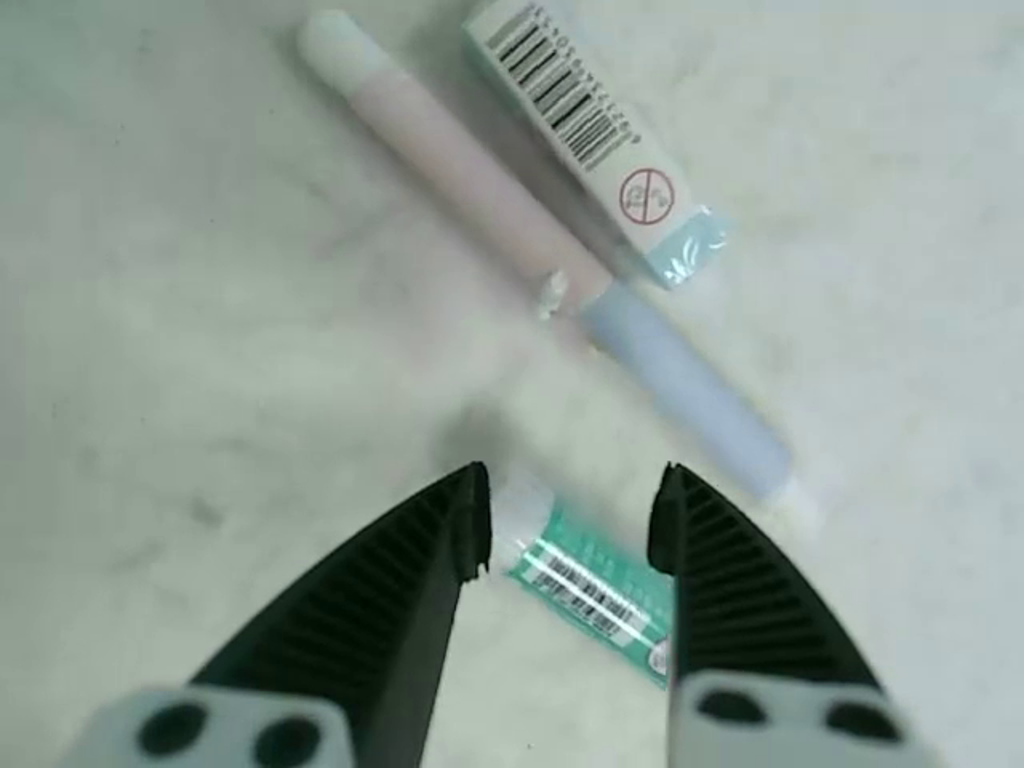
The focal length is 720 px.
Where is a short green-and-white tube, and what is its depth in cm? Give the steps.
Position in the image: (596, 594)
Edges: (561, 613), (610, 542)
Apparent size = sqrt((610 - 561)^2 + (613 - 542)^2) = 86 px
Real size ≈ 1.8 cm
Depth = focal length * real size / apparent size = 720 * 1.8 / 86 = 15.1 cm
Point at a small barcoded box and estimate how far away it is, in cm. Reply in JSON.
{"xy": [584, 130], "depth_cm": 13.0}
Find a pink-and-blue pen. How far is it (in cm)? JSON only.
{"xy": [512, 224], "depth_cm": 13.9}
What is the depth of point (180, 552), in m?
0.155
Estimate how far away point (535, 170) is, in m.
0.140
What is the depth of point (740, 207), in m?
0.146
